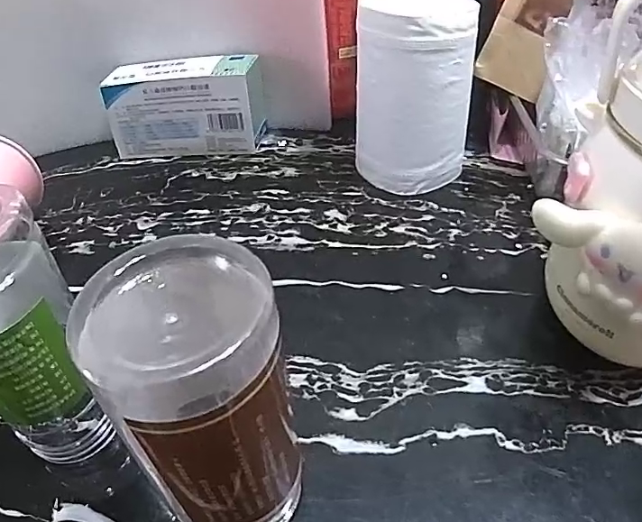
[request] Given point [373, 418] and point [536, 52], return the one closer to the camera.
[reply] point [373, 418]
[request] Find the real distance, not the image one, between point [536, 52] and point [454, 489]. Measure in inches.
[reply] 13
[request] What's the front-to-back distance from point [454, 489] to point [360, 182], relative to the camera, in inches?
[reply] 7
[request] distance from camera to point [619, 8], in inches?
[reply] 8
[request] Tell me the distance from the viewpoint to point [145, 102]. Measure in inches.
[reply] 17
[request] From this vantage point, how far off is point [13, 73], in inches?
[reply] 17
